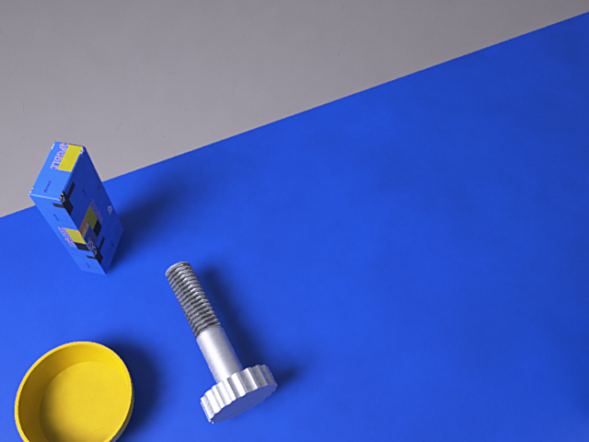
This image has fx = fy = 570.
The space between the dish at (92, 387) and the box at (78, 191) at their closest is 2.4 in.
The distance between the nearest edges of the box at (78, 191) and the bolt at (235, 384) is 2.0 in.
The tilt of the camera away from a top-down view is 30°.
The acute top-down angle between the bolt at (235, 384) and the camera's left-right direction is 61°.
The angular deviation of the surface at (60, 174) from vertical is 90°.
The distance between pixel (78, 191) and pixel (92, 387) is 5.3 in.
